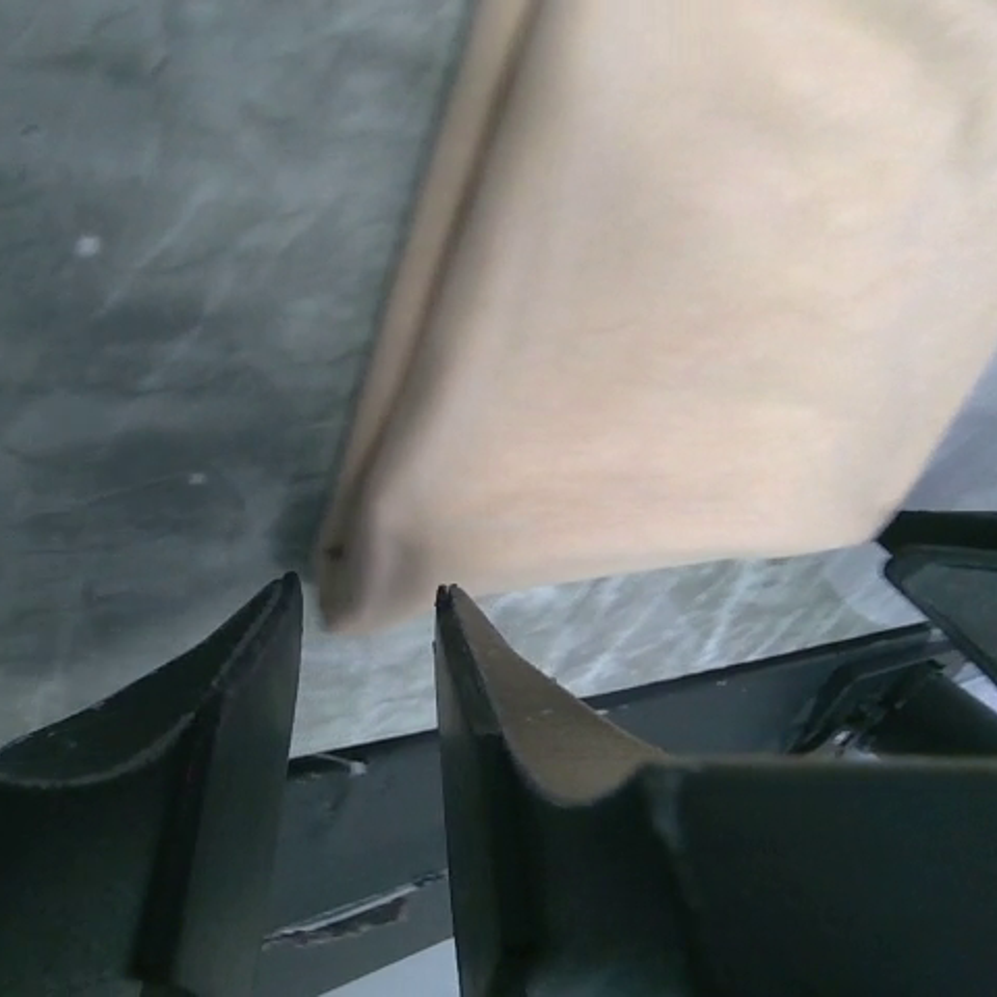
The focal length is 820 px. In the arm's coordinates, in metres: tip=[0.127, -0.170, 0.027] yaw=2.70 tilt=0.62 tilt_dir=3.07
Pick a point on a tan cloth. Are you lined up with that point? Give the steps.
Tan cloth: at (723, 254)
Where the gripper would land if it went straight down: (311, 536)
Gap right in the picture ~ 0.095 m
Gap up in the picture ~ 0.042 m
Picture right, in the arm's axes = (cos(yaw), sin(yaw)) = (cos(2.70), sin(2.70)) = (-0.904, 0.427)
Picture up, in the arm's axes = (-sin(yaw), cos(yaw)) = (-0.427, -0.904)
Move = gap right * picture right + gap up * picture up = 0.095 * (-0.904, 0.427) + 0.042 * (-0.427, -0.904) = (-0.104, 0.003) m
Goal = tip + move = (0.127, -0.170) + (-0.104, 0.003) = (0.023, -0.167) m
Length of the move = sqrt((-0.104)**2 + 0.003**2) = 0.104 m
Lined up (within 0.02 m)? 0.104 >= 0.02, so no
